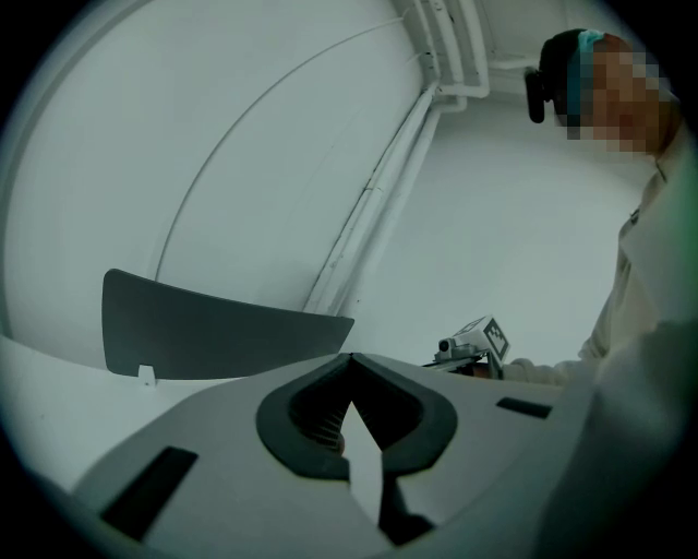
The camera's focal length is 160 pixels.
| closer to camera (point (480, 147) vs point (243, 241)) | point (243, 241) |
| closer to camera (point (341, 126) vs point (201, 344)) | point (201, 344) |
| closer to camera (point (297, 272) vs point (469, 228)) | point (297, 272) |
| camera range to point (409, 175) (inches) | 33.3 |
